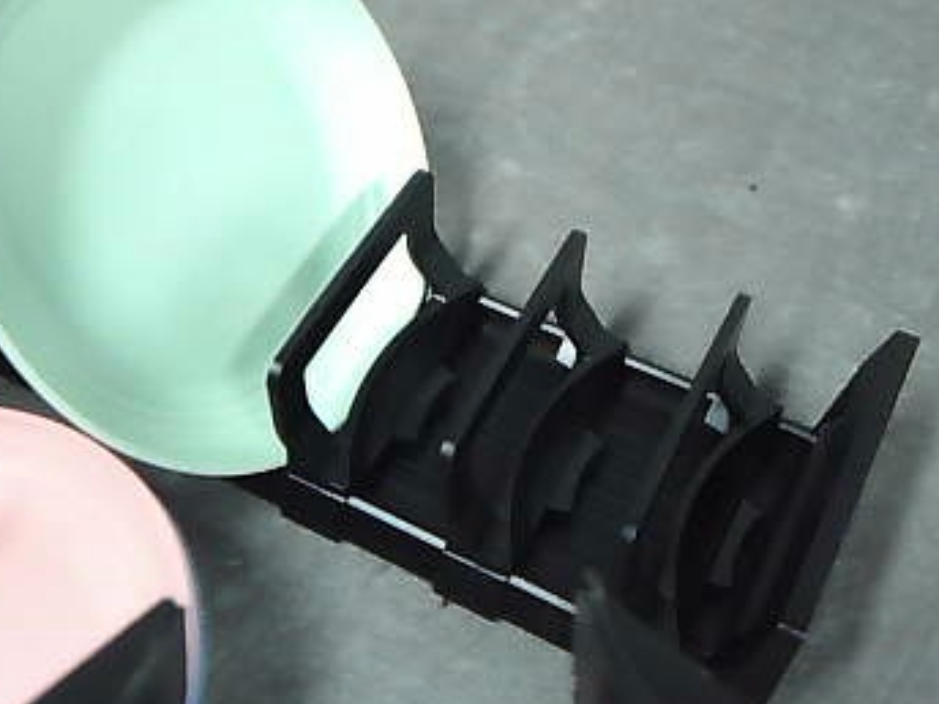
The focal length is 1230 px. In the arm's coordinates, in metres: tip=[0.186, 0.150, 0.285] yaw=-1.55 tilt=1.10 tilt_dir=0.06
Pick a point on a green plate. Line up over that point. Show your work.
Green plate: at (159, 156)
Going straight down, the gripper lands: below the image
Error right in the image ≈ -0.088 m
Error up in the image ≈ 0.275 m
Image right, in the arm's axes = (cos(yaw), sin(yaw)) = (cos(-1.55), sin(-1.55)) = (0.021, -1.000)
Image up, in the arm's axes = (-sin(yaw), cos(yaw)) = (1.000, 0.021)
Move = error right · image right + error up · image up = -0.088 · (0.021, -1.000) + 0.275 · (1.000, 0.021) = (0.273, 0.094) m
Target = tip + move = (0.186, 0.150) + (0.273, 0.094) = (0.459, 0.244) m
Length of the move = √(0.273² + 0.094²) = 0.289 m
Lined up before moving (within 0.02 m)? 0.289 ≥ 0.02, so no
